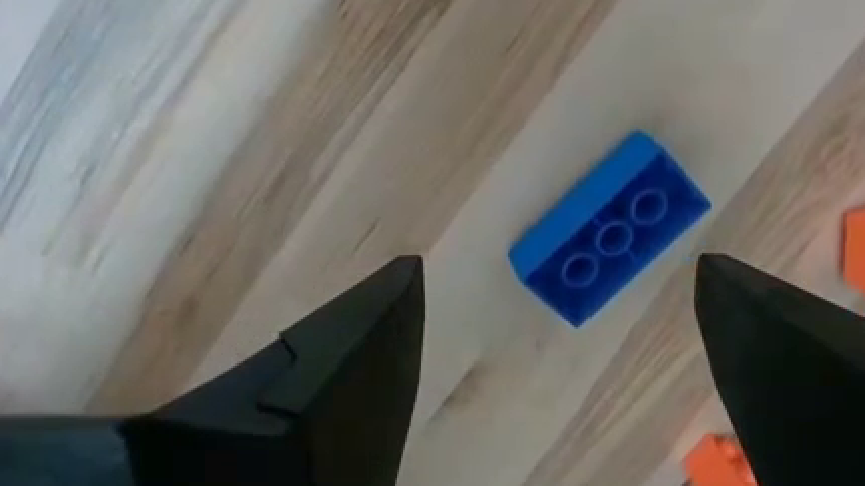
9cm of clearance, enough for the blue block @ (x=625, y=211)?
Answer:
yes
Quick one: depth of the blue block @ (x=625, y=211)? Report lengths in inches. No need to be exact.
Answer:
Its depth is about 8in.
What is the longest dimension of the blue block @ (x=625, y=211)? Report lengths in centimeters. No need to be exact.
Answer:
Maybe 6cm.
